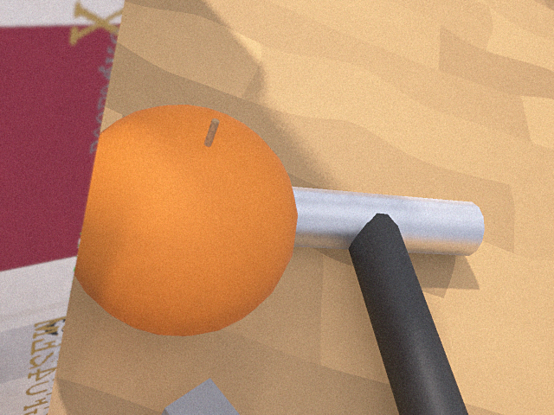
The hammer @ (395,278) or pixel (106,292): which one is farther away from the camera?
the hammer @ (395,278)
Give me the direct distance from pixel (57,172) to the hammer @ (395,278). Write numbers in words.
one hundred eighty-two millimetres
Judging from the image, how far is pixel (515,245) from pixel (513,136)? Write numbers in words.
ninety-nine millimetres
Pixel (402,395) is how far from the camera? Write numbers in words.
two hundred fifty-seven millimetres
